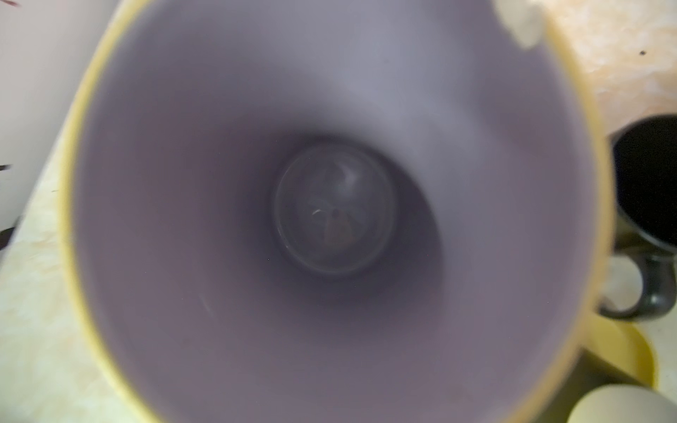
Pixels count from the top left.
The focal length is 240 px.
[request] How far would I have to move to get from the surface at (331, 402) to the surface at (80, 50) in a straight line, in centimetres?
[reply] approximately 66.9 centimetres
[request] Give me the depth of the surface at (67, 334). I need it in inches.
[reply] approximately 12.3 inches
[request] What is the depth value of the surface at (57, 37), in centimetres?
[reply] approximately 40.9 centimetres
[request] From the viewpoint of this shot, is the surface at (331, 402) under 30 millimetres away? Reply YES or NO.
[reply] NO
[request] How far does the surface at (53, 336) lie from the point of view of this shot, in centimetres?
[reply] approximately 31.6 centimetres
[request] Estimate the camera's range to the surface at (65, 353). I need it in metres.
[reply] approximately 0.308 metres
